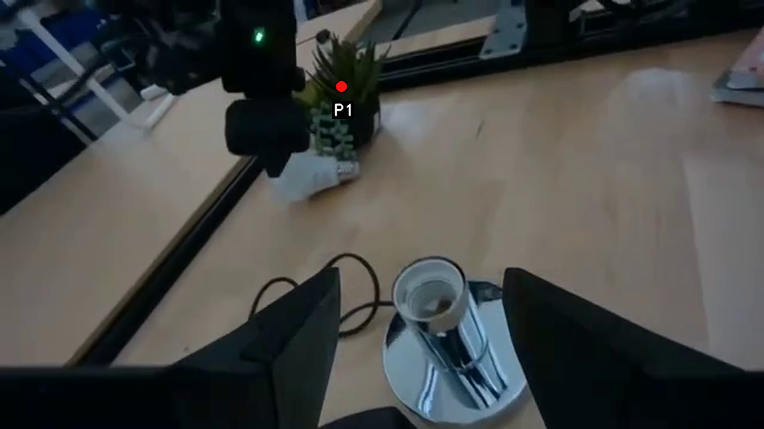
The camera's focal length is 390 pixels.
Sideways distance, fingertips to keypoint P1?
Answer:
left 57 mm
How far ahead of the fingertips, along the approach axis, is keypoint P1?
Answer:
338 mm
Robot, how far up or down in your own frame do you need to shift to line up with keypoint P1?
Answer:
up 46 mm
